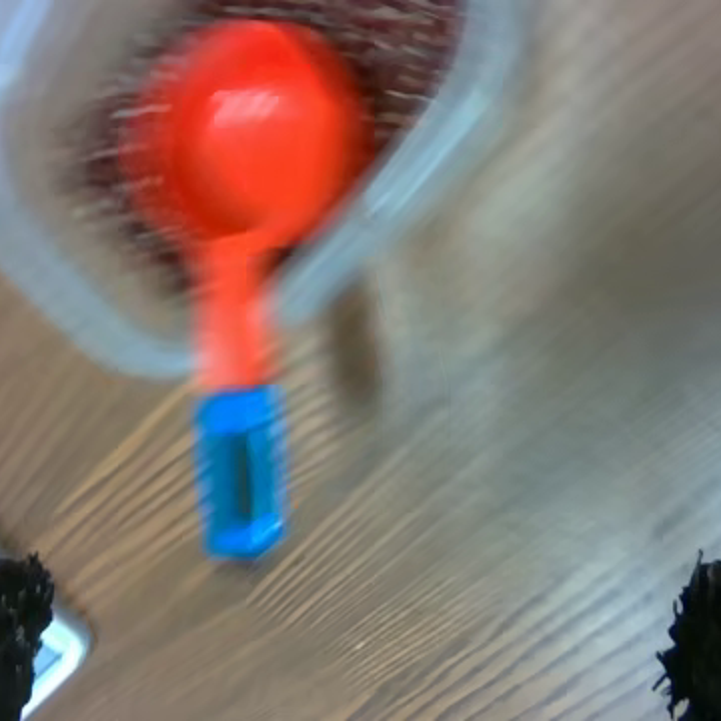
**quick check: the orange scoop left or right of the tool tip**
left

**Find the depth of the orange scoop. (Unit: mm) Number only.**
201

**in the cam frame, jaws up or down toward the orange scoop**
up

